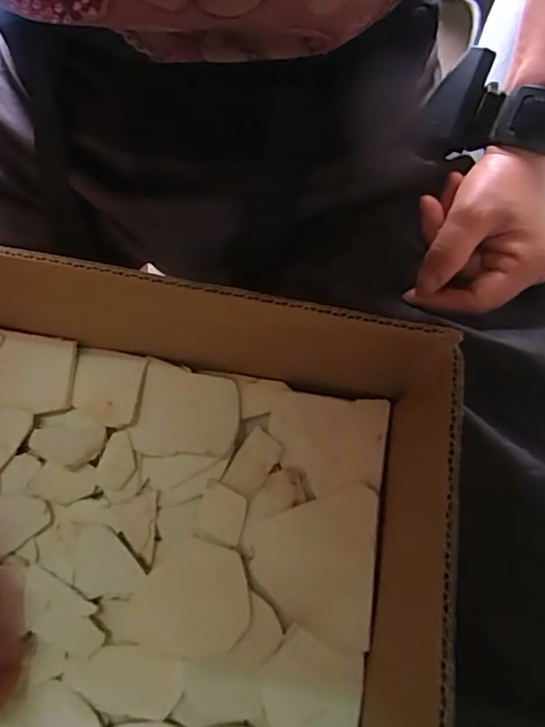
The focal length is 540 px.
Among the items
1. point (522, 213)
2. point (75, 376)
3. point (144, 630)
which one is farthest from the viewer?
point (75, 376)

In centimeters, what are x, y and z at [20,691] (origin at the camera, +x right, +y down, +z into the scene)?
(-14.3, 18.0, 33.3)

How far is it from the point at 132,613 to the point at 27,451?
118mm

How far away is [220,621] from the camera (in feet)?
1.10

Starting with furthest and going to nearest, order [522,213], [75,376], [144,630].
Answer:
[75,376], [144,630], [522,213]

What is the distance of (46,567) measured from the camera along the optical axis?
34.1 centimetres

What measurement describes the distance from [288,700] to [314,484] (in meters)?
0.10

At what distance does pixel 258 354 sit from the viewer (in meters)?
0.36

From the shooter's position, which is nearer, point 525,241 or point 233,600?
point 525,241

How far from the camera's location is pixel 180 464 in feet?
1.14

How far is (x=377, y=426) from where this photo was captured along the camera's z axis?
0.34 m

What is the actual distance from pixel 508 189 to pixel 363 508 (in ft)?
0.64

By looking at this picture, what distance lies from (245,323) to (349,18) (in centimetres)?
20.3

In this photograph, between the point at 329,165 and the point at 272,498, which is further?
the point at 272,498

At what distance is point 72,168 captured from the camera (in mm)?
313

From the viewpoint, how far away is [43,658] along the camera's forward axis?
336mm

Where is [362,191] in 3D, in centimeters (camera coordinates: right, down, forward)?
(5.4, -10.5, 31.6)

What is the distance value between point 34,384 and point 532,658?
1.045 feet

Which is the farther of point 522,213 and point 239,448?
point 239,448

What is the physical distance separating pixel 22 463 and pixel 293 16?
31.1 cm

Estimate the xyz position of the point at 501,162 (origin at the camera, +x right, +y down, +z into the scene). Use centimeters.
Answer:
(13.3, -11.8, 30.6)

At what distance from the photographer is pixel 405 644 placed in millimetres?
290

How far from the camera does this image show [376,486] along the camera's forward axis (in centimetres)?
32.8
